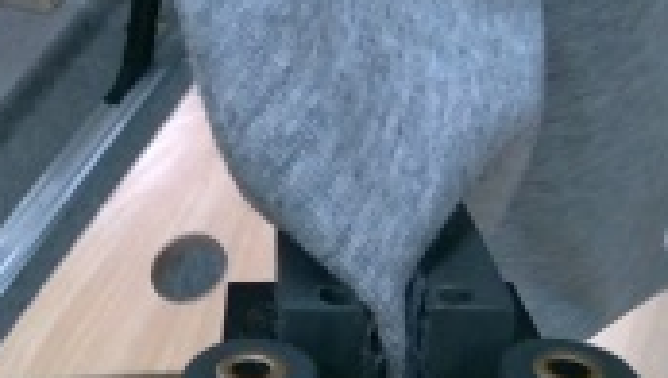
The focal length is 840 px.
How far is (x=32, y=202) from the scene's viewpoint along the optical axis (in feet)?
4.48

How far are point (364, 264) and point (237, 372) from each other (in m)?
0.02

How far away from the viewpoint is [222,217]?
0.54m

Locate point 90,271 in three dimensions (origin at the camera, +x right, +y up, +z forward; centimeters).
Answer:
(-15.7, -5.3, 52.8)

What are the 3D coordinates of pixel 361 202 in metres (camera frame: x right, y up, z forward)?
(0.003, -0.001, 0.087)

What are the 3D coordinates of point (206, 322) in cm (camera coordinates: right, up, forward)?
(-7.6, -7.9, 49.0)

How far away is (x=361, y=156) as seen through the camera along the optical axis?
0.09m

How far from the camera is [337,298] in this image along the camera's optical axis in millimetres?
85

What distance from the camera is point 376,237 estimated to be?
0.09 metres

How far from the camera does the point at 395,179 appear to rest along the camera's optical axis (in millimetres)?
89

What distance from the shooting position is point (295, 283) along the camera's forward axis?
8.5 centimetres

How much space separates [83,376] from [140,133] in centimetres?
97.9

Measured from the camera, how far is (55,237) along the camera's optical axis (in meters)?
1.31

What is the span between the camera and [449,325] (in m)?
0.08
